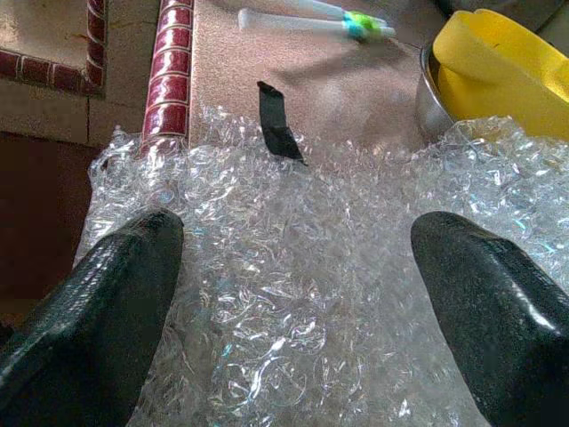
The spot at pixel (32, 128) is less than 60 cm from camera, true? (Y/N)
Y

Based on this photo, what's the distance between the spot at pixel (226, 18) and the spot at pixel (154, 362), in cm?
20.3

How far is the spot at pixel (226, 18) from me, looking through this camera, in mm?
214

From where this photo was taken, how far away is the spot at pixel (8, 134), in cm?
33.7

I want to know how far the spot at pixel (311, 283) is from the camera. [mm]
104

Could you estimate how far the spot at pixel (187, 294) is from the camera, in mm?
94

